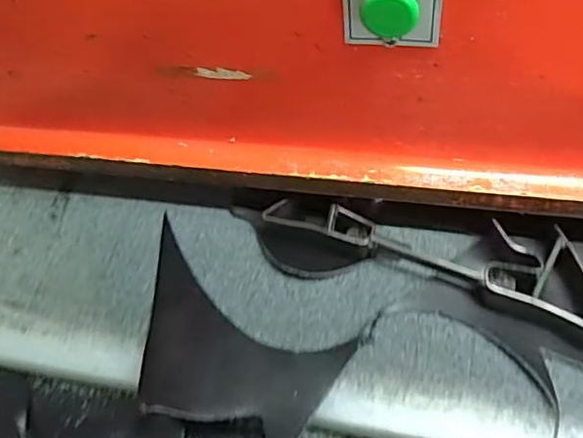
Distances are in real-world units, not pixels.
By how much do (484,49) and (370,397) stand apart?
0.260 meters

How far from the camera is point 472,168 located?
46.5cm

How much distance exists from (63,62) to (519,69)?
336mm

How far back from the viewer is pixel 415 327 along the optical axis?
0.479 m

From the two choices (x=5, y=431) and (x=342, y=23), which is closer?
(x=342, y=23)

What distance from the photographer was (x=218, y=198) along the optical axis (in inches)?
21.32

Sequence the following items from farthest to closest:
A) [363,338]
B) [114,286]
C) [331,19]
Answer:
[114,286]
[363,338]
[331,19]

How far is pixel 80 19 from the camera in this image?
0.407 m

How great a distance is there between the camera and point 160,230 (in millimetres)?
553

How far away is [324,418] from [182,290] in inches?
6.15

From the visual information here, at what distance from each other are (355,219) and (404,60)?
6.14 inches

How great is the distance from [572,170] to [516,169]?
40 millimetres

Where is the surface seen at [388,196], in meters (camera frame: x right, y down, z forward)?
(0.081, -0.021, 0.495)

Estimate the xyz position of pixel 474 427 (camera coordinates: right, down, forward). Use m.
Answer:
(0.128, 0.142, 0.441)

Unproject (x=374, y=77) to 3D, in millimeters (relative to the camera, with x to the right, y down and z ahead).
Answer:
(59, -100, 406)

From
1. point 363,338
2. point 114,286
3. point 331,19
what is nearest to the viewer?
point 331,19

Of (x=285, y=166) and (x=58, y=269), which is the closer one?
(x=285, y=166)

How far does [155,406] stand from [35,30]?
0.954 ft

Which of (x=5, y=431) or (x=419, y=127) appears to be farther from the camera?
(x=5, y=431)

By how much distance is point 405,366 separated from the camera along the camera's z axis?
0.466m

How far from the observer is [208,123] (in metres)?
0.483

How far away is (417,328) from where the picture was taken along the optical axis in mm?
478

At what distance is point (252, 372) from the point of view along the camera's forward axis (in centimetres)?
47.5
